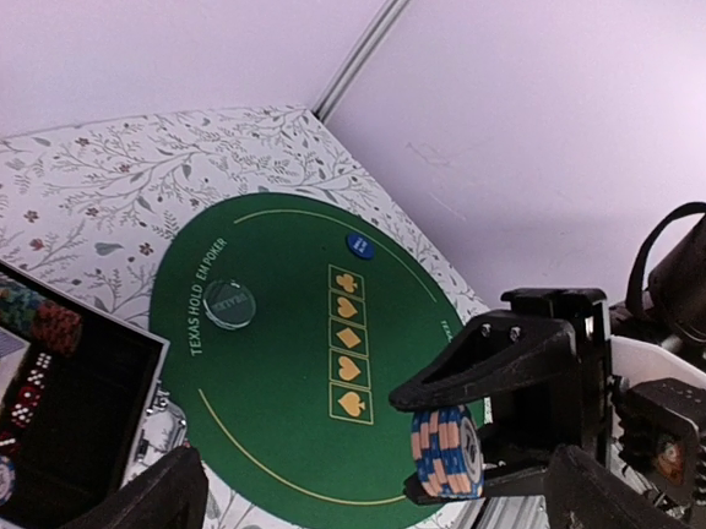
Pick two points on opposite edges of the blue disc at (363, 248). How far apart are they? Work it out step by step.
Real size ~ 5.1 cm
Endpoints: (349, 234), (372, 257)
Size in pixels = sqrt((372 - 349)**2 + (257 - 234)**2) = 33 px
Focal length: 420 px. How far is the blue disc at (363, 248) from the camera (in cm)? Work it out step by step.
Depth = focal length * real size / size in pixels = 420 * 5.1 / 33 = 64.9 cm
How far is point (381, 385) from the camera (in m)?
0.50
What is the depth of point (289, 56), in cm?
67.4
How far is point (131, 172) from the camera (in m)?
0.47
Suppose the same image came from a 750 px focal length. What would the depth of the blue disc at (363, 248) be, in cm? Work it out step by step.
Depth = focal length * real size / size in pixels = 750 * 5.1 / 33 = 115.9 cm
